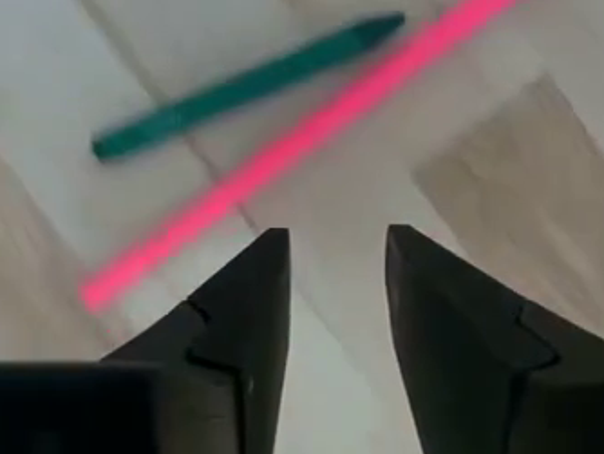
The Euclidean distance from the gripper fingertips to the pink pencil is 2.3 in.
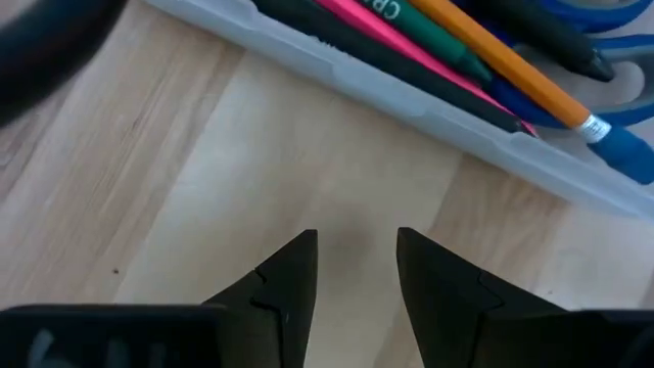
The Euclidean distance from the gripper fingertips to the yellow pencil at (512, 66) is 3.1 in.
